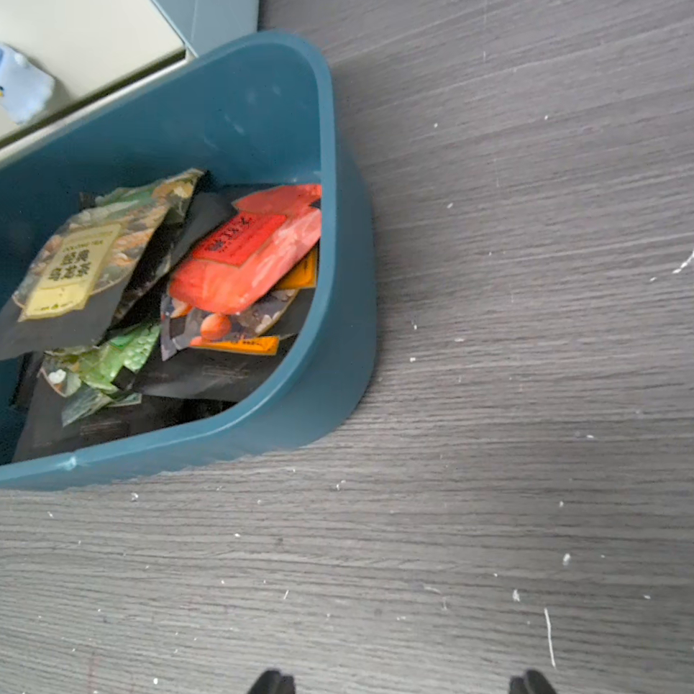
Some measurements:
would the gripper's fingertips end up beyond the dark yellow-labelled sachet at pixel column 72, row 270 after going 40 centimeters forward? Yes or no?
yes

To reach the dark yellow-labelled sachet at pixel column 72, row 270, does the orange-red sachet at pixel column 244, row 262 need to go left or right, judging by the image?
left

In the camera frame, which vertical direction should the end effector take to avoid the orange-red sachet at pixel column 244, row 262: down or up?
down

